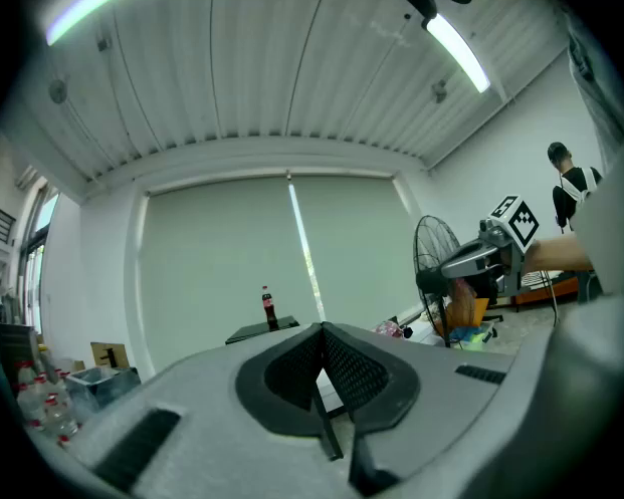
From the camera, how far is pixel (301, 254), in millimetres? Estimated at 1494 mm.
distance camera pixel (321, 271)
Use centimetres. About 149.5 cm.
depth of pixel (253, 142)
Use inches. Looks like 55.6 in.
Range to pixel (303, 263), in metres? Somewhere near 1.475 m.
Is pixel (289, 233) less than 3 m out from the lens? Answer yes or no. yes
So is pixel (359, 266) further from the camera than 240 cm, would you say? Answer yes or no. no
